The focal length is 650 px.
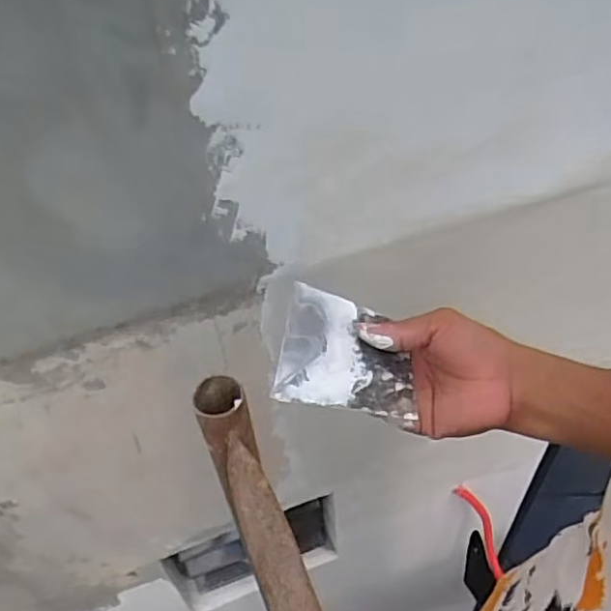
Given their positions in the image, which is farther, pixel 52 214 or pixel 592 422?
pixel 52 214

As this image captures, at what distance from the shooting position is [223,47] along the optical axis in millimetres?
543

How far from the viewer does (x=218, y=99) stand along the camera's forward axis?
1.900 ft

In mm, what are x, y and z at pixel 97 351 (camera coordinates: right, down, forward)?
(-229, 54, 741)

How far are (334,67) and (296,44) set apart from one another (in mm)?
41

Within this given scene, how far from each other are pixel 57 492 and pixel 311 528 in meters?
0.661

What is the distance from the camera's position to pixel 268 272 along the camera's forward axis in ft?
2.436

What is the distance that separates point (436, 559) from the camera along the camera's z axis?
1.974 metres

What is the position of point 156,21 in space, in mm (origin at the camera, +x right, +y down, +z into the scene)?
(-109, -209, 515)

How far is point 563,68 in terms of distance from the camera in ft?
2.222

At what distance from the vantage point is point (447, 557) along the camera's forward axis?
78.15 inches

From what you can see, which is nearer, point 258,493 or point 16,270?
point 258,493

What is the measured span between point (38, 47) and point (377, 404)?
0.351 m

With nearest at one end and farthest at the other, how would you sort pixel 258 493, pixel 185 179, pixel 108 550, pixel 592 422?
pixel 592 422
pixel 258 493
pixel 185 179
pixel 108 550

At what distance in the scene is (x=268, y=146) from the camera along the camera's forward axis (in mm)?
620

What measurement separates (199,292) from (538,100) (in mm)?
421

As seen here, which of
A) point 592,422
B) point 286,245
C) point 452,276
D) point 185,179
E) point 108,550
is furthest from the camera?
point 108,550

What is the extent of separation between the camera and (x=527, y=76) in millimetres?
666

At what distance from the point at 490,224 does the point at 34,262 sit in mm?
540

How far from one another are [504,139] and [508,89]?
7.2cm

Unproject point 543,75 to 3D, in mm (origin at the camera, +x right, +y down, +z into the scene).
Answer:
(246, -233, 676)

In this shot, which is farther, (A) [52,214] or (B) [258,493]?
(A) [52,214]

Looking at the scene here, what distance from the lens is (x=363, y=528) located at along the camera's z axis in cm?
155.0
